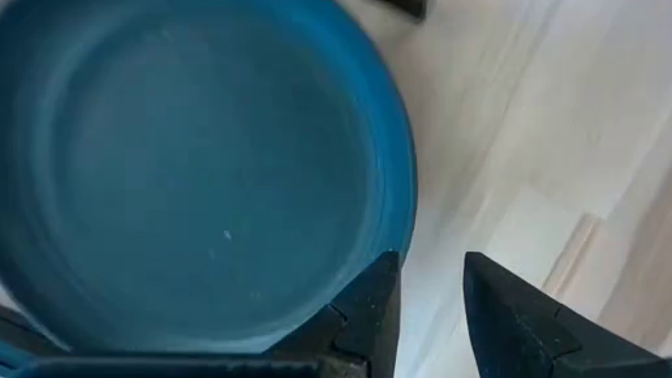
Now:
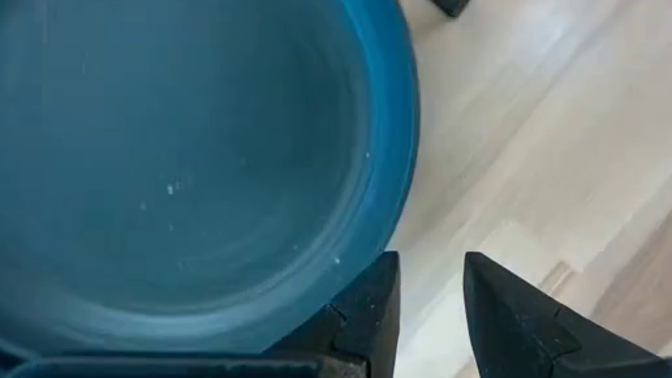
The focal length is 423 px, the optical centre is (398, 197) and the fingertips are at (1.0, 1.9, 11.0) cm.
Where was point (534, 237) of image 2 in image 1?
[552, 199]
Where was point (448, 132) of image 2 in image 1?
[446, 123]
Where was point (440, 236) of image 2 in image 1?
[464, 218]
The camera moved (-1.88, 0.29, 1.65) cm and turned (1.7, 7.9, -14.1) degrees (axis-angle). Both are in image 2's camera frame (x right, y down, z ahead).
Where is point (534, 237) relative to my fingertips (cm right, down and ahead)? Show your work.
In image 1: (552, 199)
Lens distortion: small
Corrected for the turn = (552, 199) rotated by (-1.7, -7.9, 14.1) degrees = (483, 240)
Parallax in x = 483 - 534 = -51 px
Pixels from centre = 483 - 398 = 85 px
Depth = (focal length * move right - pixels from centre * move ahead) / parallax = (423 * (-1.88) - 85 * 1.65) / (-51) = (-795.24 - 140.25) / (-51) = -935.49 / (-51) = 18.3 cm
Right of the camera = (x - centre x) * depth / focal length = (534 - 398) * 18.3 / 423 = 5.9 cm
Down from the camera = (y - centre y) * depth / focal length = (237 - 197) * 18.3 / 423 = 1.7 cm
Offset = (right, down, depth) - fingertips = (5.9, 1.7, 18.3) - (1.0, 1.9, 11.0) = (4.9, -0.2, 7.3) cm
If I closed now, would that point be between the fingertips? no
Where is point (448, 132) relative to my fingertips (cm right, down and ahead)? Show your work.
In image 1: (446, 123)
Lens distortion: small
Corrected for the turn = (446, 123) rotated by (-1.7, -7.9, 14.1) degrees = (403, 143)
Parallax in x = 403 - 448 = -45 px
Pixels from centre = 403 - 398 = 5 px
Depth = (focal length * move right - pixels from centre * move ahead) / parallax = (423 * (-1.88) - 5 * 1.65) / (-45) = (-795.24 - 8.25) / (-45) = -803.49 / (-45) = 17.9 cm
Right of the camera = (x - centre x) * depth / focal length = (448 - 398) * 17.9 / 423 = 2.1 cm
Down from the camera = (y - centre y) * depth / focal length = (132 - 197) * 17.9 / 423 = -2.8 cm
Offset = (right, down, depth) - fingertips = (2.1, -2.8, 17.9) - (1.0, 1.9, 11.0) = (1.1, -4.7, 6.9) cm
If I closed now, would that point be between the fingertips? no
